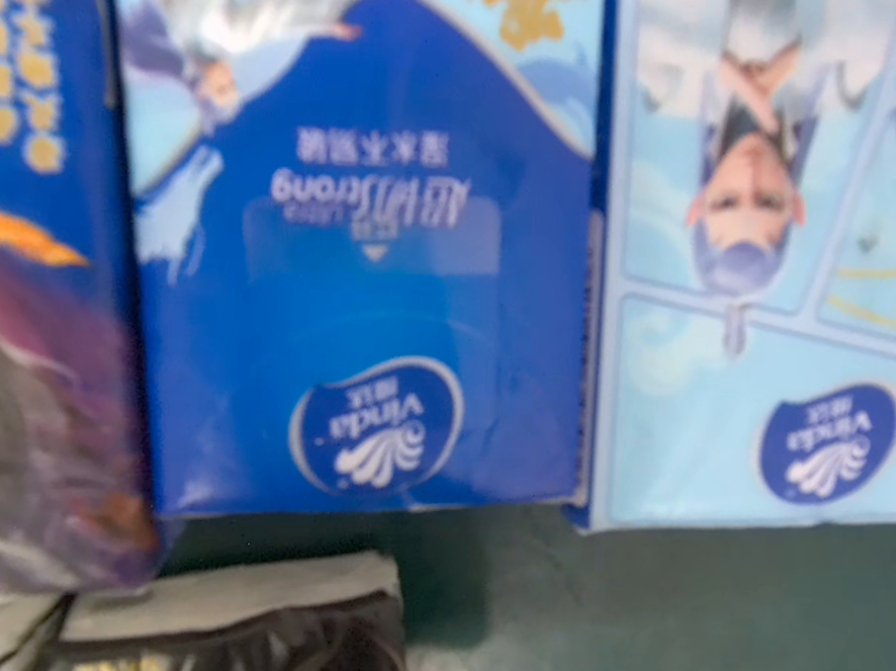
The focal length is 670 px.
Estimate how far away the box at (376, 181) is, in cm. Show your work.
Actual size ≈ 5.0 cm
Endpoints: (132, 181), (588, 181)
Size in pixels = 588 − 132 = 456 px
Depth = focal length × actual size / size in pixels = 670 × 5.0 / 456 = 7.3 cm
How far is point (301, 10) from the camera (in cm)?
6.8
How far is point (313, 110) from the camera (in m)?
0.070
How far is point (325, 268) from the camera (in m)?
0.073
